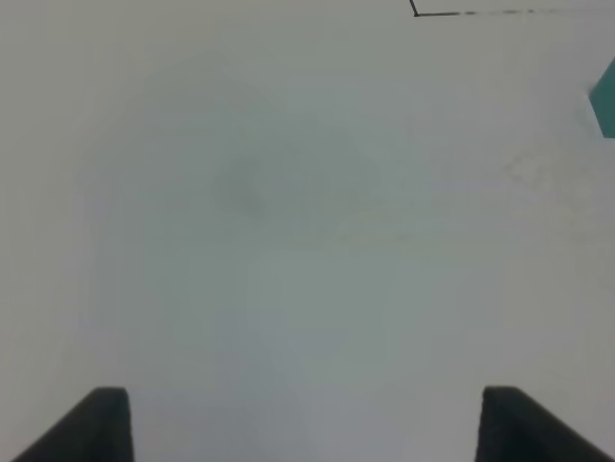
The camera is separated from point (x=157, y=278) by 386mm.
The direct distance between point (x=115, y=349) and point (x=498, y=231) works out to 239mm.
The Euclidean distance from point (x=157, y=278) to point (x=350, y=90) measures 194mm.
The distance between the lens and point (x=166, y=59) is 478mm.
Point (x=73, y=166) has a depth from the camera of 421mm.
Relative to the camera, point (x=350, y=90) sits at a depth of 480mm.
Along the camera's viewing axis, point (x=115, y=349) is 362mm out.
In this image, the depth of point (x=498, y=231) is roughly 429mm.
